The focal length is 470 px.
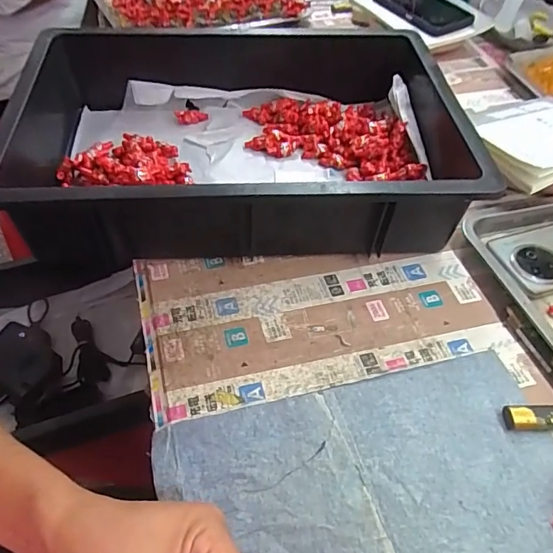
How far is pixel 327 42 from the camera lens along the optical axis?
2.056ft

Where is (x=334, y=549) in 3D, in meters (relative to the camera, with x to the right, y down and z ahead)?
(0.039, 0.184, 0.292)

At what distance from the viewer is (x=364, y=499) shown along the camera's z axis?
1.040 feet

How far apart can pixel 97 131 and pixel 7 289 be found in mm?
291

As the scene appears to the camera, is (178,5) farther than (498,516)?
Yes

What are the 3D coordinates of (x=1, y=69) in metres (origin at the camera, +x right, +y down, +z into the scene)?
(-0.583, -0.426, 1.031)

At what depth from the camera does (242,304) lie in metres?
0.435

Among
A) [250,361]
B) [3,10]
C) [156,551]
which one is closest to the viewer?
[156,551]

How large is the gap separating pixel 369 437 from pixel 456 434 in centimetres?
6.8

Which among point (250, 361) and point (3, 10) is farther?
point (3, 10)

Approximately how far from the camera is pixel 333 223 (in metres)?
0.438

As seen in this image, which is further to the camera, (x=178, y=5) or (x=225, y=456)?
(x=178, y=5)

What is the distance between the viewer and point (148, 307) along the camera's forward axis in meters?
0.432

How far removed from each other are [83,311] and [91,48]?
1.213 feet

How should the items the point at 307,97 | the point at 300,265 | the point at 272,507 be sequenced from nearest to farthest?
the point at 272,507 → the point at 300,265 → the point at 307,97

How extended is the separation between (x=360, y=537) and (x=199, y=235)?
0.932ft

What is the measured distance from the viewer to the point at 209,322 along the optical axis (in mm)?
421

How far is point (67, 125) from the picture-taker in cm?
62.4

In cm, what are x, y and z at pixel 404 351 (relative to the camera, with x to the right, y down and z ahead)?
(11.2, 6.9, 40.9)

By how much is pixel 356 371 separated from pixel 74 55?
0.517 meters

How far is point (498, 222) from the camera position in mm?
517

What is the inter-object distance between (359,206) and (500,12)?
62.9 centimetres

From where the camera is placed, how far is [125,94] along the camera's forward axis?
2.029 ft
